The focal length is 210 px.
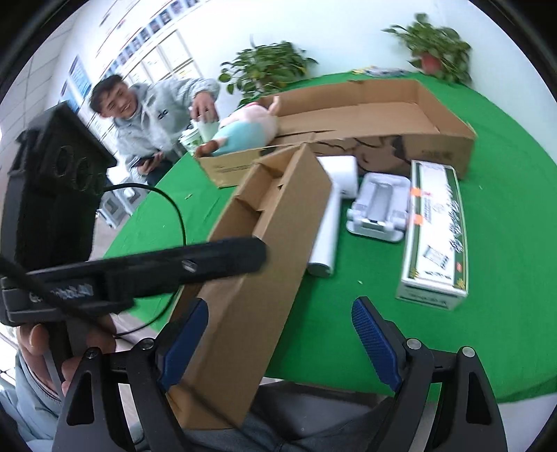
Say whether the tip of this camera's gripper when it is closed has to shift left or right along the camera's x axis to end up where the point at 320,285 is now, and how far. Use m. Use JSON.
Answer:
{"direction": "right", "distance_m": 0.042}

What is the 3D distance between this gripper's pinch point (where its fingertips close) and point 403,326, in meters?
0.136

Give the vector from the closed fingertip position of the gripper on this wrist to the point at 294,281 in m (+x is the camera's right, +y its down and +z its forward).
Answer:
(0.011, 0.005, 0.076)

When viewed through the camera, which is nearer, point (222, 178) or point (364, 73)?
point (222, 178)

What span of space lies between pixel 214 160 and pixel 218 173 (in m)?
0.032

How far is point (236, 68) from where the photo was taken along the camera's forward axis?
1.176 m

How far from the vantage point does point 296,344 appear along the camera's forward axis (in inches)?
7.94

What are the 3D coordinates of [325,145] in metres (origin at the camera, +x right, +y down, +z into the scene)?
(0.066, -0.141, 0.297)

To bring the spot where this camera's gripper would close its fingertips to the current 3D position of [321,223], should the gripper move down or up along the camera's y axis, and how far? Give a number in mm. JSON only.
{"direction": "up", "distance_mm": 55}

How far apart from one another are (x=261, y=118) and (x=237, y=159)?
141 mm

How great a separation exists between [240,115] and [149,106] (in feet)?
2.825

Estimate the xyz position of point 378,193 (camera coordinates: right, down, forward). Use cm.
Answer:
(13.2, -6.2, 26.7)

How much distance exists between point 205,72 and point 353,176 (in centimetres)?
188.2

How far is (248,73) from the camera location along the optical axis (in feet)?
3.506

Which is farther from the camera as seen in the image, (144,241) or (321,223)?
(144,241)

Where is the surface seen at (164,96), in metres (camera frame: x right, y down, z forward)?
(-0.629, -0.768, 0.836)

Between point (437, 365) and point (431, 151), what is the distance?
295 mm

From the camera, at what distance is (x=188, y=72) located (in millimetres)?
1364

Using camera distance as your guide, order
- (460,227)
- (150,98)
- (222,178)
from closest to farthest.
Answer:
(460,227), (222,178), (150,98)

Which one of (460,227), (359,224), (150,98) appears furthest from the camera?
(150,98)

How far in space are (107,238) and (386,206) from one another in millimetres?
3972

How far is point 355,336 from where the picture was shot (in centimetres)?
18.7

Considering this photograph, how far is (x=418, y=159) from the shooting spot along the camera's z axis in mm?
256

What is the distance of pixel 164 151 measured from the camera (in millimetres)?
1003

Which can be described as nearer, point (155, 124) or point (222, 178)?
point (222, 178)

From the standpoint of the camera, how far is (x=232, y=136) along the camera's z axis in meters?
0.394

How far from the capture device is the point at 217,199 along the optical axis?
1.367ft
